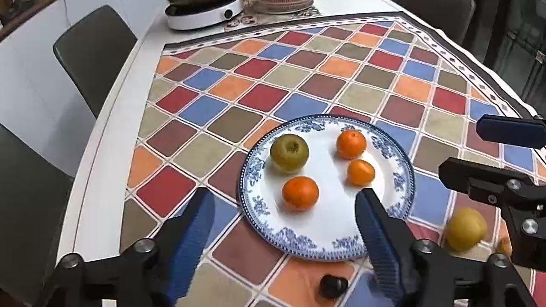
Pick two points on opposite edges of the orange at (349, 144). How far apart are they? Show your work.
Physical span ≈ 3.9 cm
Opposite edges: (336, 144), (366, 144)
Span in pixels = 366 − 336 = 30 px
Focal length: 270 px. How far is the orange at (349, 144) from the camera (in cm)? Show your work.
Distance = focal length × physical span ÷ span in pixels = 270 × 3.9 ÷ 30 = 35.1 cm
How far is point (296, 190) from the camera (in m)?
0.287
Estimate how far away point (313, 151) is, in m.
0.367
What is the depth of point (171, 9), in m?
0.744
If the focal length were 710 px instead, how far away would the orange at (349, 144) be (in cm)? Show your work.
Distance = focal length × physical span ÷ span in pixels = 710 × 3.9 ÷ 30 = 92.3 cm
